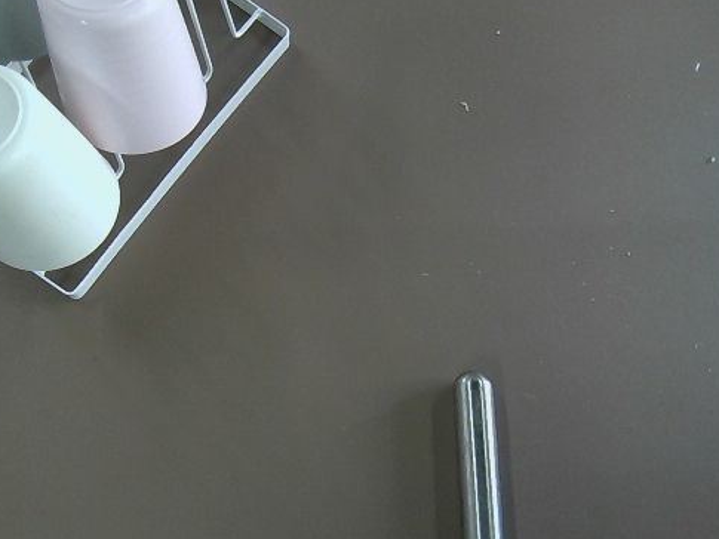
does the camera sit more than 75 cm from the surface at (x=323, y=344)
No.
Tell me the distance from the viewpoint to the surface at (x=212, y=379). Give it in cm. Round it.
42 cm.
what is distance of the surface at (x=187, y=296) to the camera
Give it in cm. Round it.
43 cm.
Where along the depth axis is the surface at (x=701, y=213), counting from the camera? Give it in cm. Round it.
48 cm.
How far is the surface at (x=323, y=344) located from the surface at (x=497, y=184)? Give it in cm. Round it.
16 cm.
